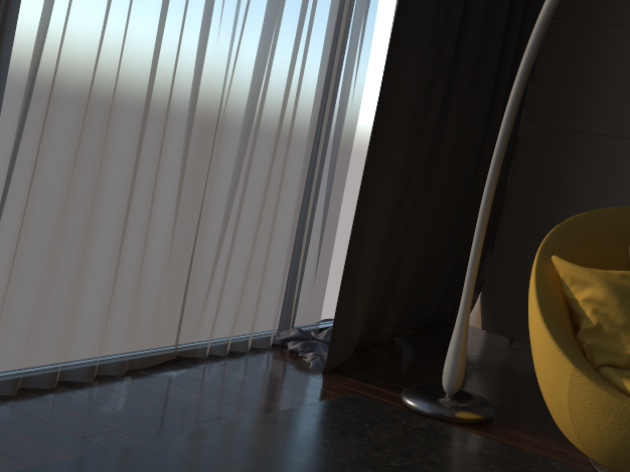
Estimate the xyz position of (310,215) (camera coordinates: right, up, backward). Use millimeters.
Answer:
(-18, 100, -4452)

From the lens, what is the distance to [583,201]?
5.33m

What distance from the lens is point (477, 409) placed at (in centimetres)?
358

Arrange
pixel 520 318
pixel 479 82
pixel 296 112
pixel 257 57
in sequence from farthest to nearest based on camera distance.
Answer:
pixel 520 318, pixel 479 82, pixel 296 112, pixel 257 57

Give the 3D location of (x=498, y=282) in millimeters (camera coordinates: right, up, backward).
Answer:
(1201, -310, -5755)

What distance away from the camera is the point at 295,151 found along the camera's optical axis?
4.20 meters

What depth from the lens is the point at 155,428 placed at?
3.00m

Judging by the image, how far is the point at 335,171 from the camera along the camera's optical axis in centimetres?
454

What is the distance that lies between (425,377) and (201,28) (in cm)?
191

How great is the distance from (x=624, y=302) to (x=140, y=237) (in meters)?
1.79

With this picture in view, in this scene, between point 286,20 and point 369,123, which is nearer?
point 286,20

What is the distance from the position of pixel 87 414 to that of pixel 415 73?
211 centimetres

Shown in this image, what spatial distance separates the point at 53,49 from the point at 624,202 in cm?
346

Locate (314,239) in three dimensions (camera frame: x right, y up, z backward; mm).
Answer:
(1, -14, -4469)

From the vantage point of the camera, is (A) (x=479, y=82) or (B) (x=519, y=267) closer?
(A) (x=479, y=82)

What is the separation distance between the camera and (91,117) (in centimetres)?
315

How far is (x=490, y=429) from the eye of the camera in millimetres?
3525

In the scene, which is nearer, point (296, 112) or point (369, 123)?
point (296, 112)

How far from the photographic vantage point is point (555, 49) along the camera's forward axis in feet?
18.2

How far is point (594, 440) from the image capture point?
283cm

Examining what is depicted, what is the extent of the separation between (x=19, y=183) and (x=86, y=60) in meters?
0.44

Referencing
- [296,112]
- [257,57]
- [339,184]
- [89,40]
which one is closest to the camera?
[89,40]

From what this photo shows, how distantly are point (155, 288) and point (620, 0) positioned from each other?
3.40m
